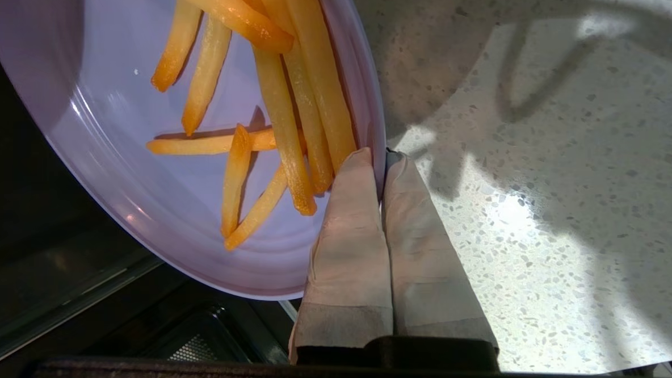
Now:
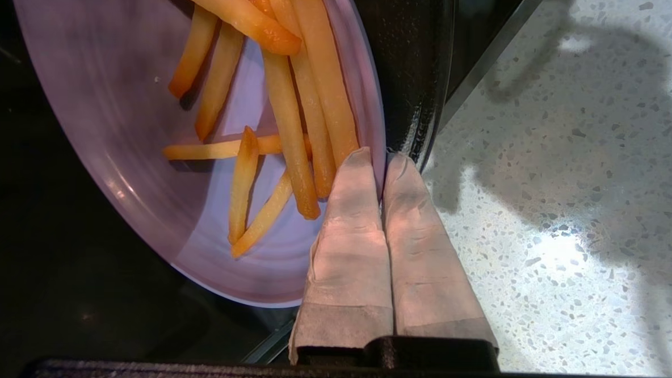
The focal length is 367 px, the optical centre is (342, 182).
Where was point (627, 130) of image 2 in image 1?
[500, 3]
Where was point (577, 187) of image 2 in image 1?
[456, 67]
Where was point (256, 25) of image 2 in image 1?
moved
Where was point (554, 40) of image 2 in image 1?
out of view
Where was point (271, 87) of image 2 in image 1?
moved
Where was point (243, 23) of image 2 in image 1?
moved
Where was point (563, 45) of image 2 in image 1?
out of view
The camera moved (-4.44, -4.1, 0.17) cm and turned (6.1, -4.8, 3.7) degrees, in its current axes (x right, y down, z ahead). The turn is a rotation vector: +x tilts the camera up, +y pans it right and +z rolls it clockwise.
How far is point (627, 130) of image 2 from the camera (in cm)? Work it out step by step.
Match in image 1: (500, 3)
Lens distortion: small
Without the rotation = (500, 3) rotated by (-6.1, 4.8, -3.7) degrees = (519, 33)
Disparity in x = 519 - 627 = -108 px
Pixels from centre = 519 - 342 = 177 px
Depth = (focal length · move right - pixels from centre · move ahead) / disparity = (367 · (-4.44) - 177 · 0.17) / (-108) = (-1629.48 - 30.09) / (-108) = -1659.57 / (-108) = 15.4 cm
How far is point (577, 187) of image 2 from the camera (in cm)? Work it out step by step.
Match in image 1: (456, 67)
Lens distortion: small
Without the rotation = (456, 67) rotated by (-6.1, 4.8, -3.7) degrees = (480, 98)
Disparity in x = 480 - 577 = -97 px
Pixels from centre = 480 - 342 = 138 px
Depth = (focal length · move right - pixels from centre · move ahead) / disparity = (367 · (-4.44) - 138 · 0.17) / (-97) = (-1629.48 - 23.46) / (-97) = -1652.94 / (-97) = 17.0 cm
